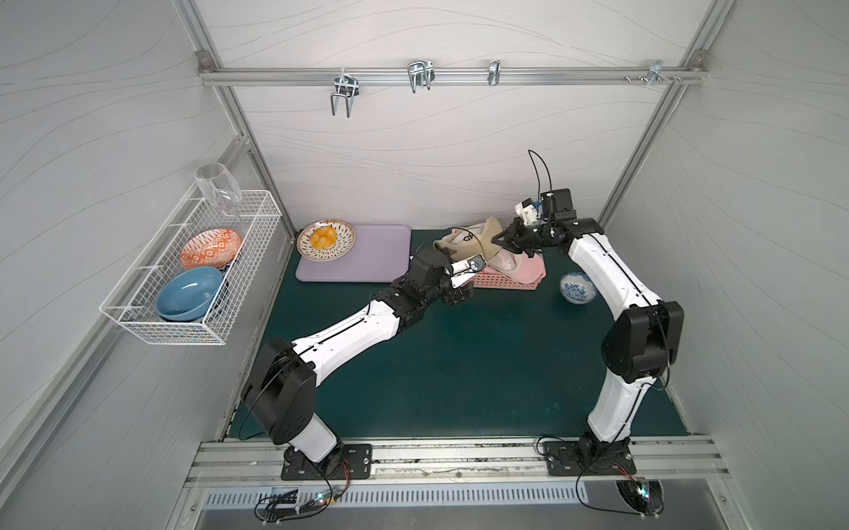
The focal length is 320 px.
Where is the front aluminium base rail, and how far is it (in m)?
(483, 462), 0.762 m
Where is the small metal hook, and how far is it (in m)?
(494, 79), 0.793 m
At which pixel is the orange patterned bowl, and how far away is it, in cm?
(217, 247), 72.9 cm
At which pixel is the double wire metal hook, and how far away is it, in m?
(346, 85), 0.794 m
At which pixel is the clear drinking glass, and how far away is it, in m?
(226, 192), 0.699 m
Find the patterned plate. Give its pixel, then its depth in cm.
(321, 241), 114.9 cm
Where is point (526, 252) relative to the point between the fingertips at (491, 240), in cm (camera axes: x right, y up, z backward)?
7.6, -3.4, 6.7
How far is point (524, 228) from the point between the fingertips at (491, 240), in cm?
11.4
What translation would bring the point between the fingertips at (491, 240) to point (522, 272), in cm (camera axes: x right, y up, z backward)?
11.9, -9.1, -13.0
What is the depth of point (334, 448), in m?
0.643
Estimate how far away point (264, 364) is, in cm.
45.7
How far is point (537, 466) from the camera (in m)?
0.749
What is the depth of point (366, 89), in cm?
87.1
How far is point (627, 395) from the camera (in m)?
0.565
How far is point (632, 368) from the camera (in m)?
0.515
